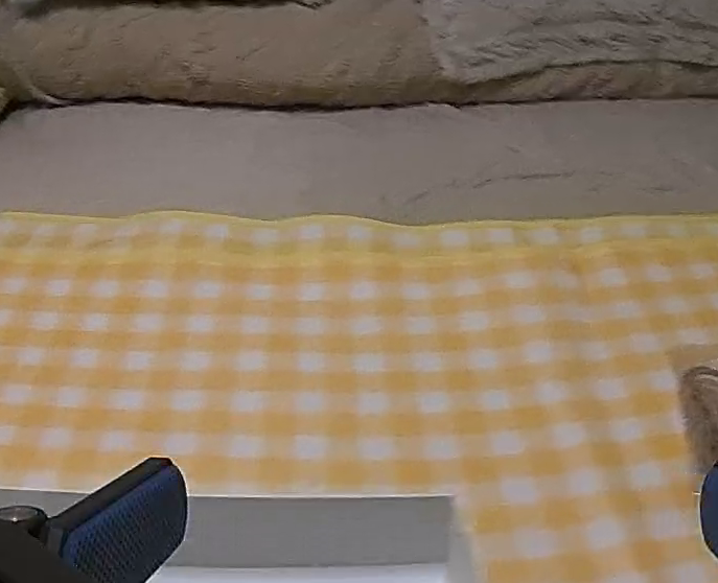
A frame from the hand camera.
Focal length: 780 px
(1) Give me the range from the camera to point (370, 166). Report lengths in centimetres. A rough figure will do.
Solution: Around 75 cm.
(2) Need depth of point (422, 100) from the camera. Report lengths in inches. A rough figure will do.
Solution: Around 34 in.
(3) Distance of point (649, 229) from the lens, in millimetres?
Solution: Around 632 mm.
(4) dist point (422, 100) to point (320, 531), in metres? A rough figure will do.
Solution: Around 0.62 m.
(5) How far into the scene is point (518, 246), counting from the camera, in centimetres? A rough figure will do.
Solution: Around 62 cm.
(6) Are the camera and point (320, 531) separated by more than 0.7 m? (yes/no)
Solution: No.
